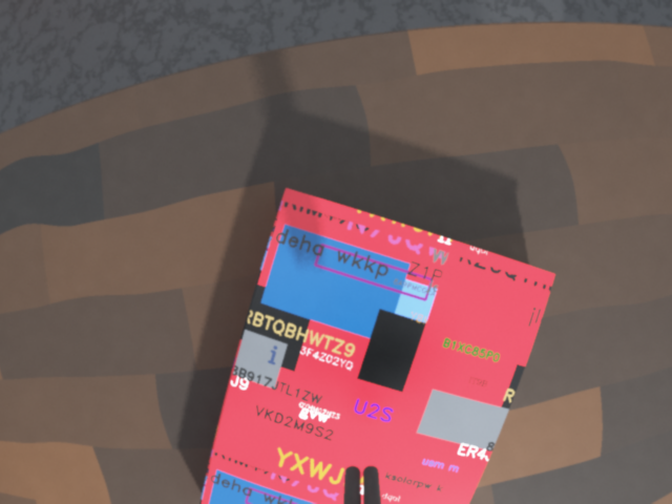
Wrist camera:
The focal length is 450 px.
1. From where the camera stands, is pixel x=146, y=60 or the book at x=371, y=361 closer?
The book at x=371, y=361.
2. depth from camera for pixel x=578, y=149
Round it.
0.20 m.
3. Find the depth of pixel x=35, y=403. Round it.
0.23 m.
